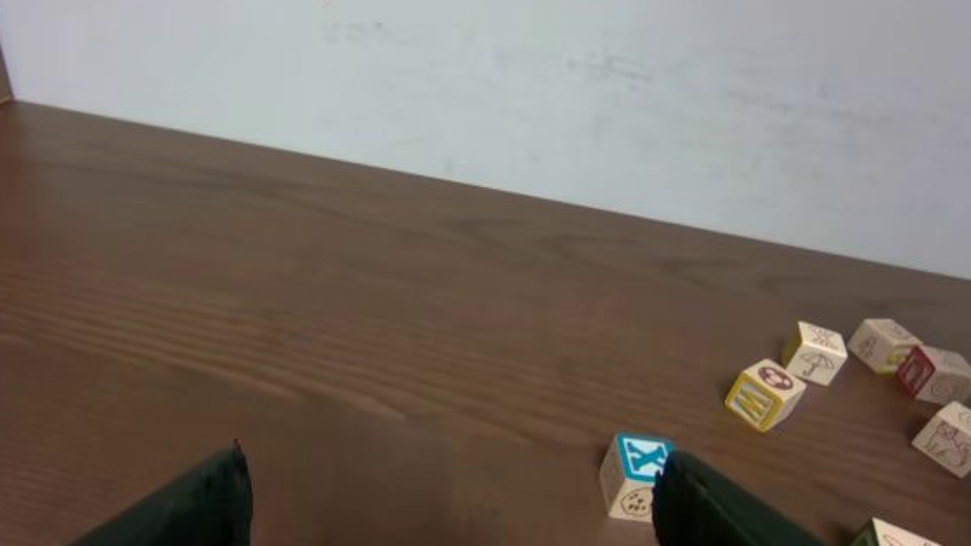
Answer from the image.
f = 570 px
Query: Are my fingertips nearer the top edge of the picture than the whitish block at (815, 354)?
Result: No
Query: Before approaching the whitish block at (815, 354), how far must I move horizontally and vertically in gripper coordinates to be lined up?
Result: Right: 0.254 metres / down: 0.147 metres
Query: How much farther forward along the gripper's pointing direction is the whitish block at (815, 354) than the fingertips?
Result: About 0.259 metres
